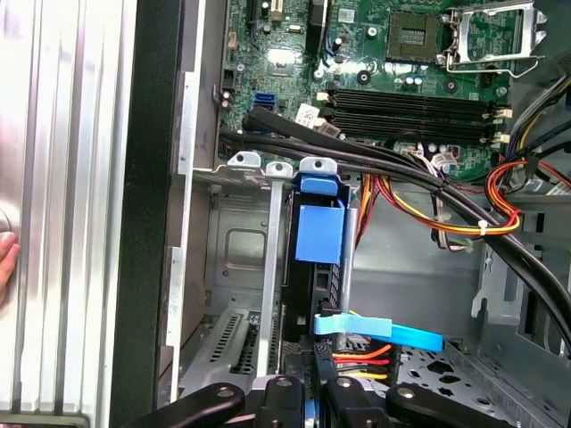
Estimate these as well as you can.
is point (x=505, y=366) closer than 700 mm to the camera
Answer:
yep
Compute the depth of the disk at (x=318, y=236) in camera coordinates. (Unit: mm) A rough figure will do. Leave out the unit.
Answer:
163
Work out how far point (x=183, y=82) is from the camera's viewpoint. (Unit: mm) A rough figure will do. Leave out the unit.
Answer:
150
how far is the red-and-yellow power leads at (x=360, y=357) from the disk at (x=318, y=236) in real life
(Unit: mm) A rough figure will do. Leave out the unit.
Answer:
64
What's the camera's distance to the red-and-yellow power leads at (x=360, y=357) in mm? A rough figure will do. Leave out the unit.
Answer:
172
